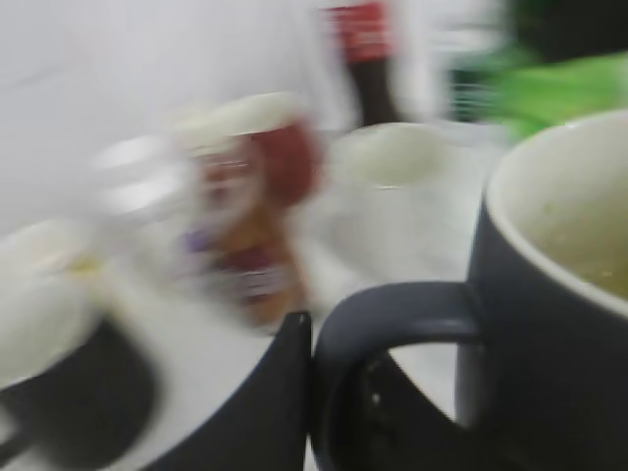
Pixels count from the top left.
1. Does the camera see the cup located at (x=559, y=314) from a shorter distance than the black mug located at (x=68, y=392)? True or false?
true
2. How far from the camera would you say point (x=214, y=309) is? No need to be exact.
~0.38 m
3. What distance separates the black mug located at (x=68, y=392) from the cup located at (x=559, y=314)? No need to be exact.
~0.26 m
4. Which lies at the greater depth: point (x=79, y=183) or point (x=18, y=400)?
point (x=79, y=183)
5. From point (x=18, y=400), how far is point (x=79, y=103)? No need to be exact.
~0.30 m
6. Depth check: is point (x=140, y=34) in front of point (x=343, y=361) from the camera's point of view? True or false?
false
